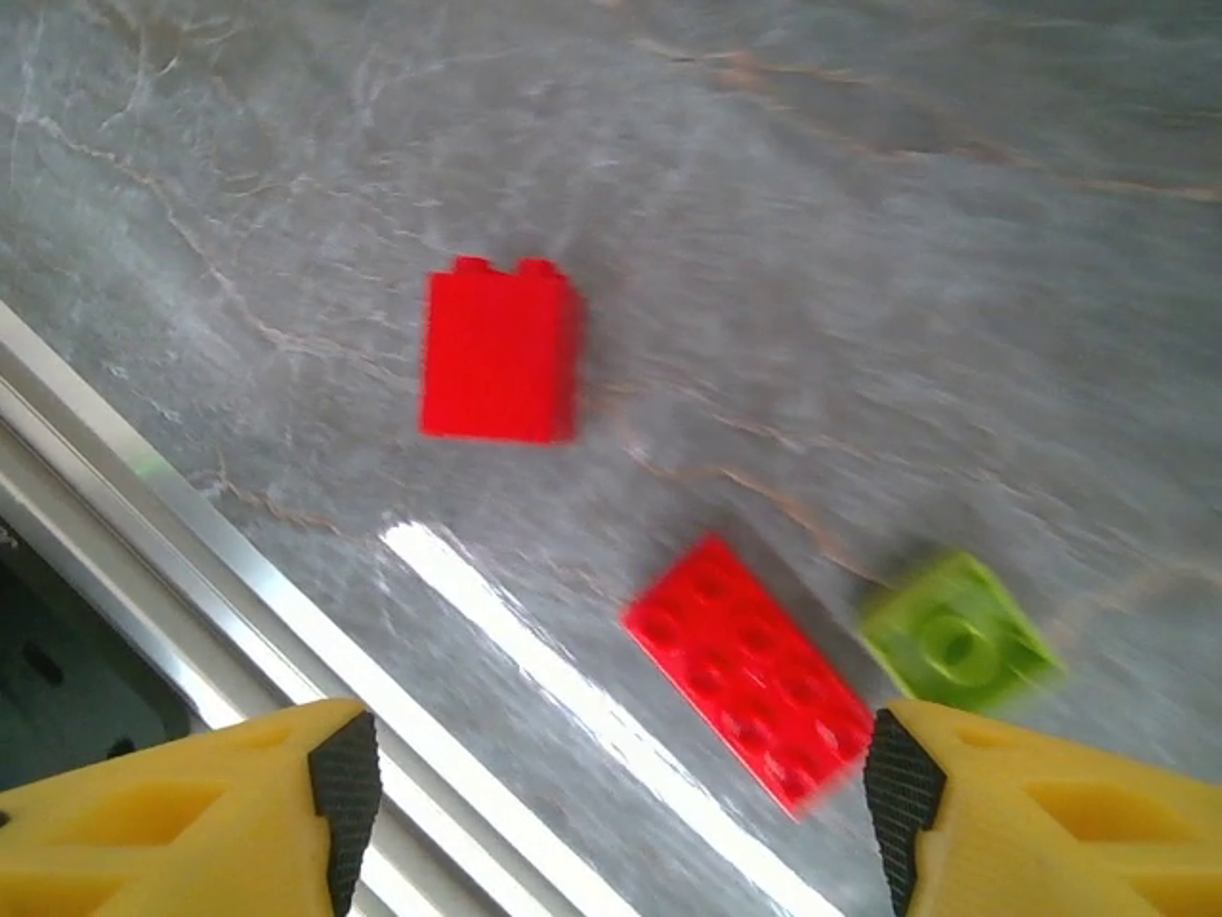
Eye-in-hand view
(1) In normalised coordinates running from -1 at the right edge to +1 at the left edge, is the green square's horizontal coordinate positive or negative?
Solution: negative
(2) In a mirror-image copy of the picture, is the red block at (501, 352) farther right than the green square?
Solution: yes
